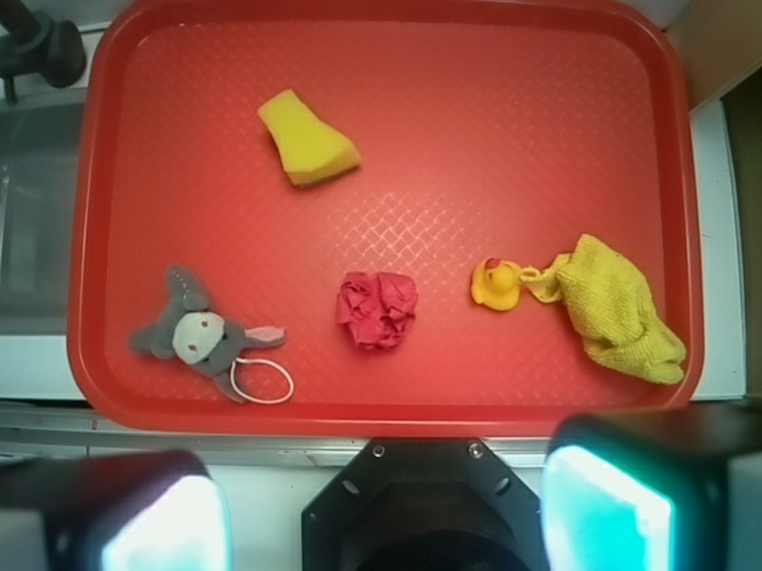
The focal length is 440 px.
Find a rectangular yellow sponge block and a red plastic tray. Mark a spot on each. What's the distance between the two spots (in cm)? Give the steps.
Rectangular yellow sponge block: at (307, 137), depth ≈ 28.6 cm
Red plastic tray: at (384, 52), depth ≈ 30.6 cm
Difference across the image ≈ 8.7 cm
Depth difference = 30.6 - 28.6 = 2.0 cm
Total distance = √(difference across the image² + depth difference²) = √(8.7² + 2.0²) = 8.9 cm
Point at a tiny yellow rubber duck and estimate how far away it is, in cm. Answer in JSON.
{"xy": [495, 283], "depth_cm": 28.5}
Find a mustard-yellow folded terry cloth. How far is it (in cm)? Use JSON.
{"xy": [617, 308], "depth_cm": 27.7}
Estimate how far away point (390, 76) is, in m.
0.30
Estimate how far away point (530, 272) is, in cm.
29.3
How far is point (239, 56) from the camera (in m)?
0.30
